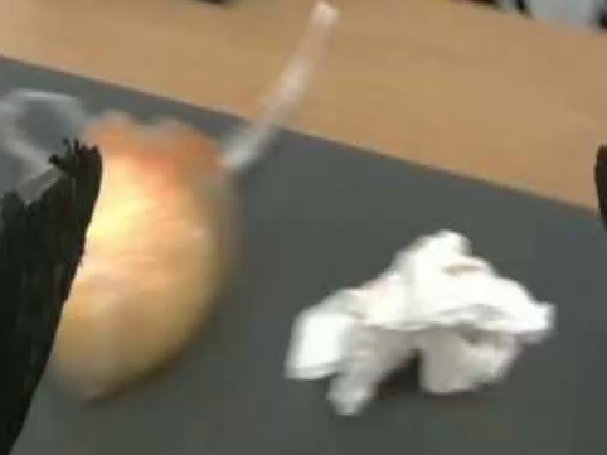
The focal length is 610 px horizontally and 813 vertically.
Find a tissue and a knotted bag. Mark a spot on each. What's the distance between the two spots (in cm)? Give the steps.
Tissue: at (426, 319), depth ≈ 22.2 cm
Knotted bag: at (142, 245), depth ≈ 22.0 cm
Difference across the image ≈ 10.4 cm
Depth difference = 22.2 − 22.0 = 0.2 cm
Distance = √(difference across the image² + depth difference²) = √(10.4² + 0.2²) = 10.4 cm
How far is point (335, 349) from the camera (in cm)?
24.0
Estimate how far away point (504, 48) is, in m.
0.471
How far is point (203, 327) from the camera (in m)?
0.255
